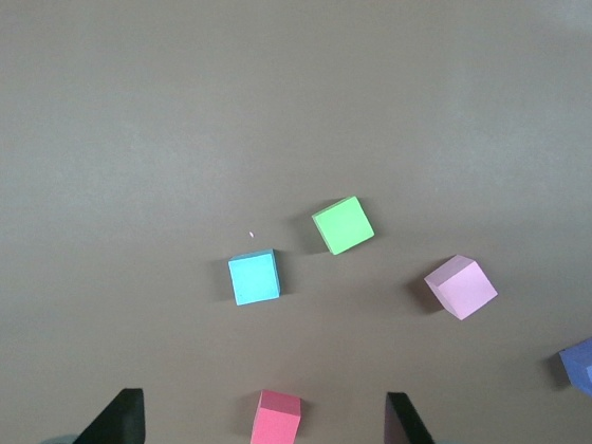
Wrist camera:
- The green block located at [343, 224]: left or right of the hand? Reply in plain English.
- It's right for the green block located at [343, 224].
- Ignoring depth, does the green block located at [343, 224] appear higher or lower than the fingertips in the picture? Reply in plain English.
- The green block located at [343, 224] is higher in the picture.
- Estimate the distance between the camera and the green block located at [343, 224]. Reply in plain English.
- Roughly 541mm.
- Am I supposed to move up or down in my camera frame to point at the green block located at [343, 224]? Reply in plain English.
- Up, in its own frame.
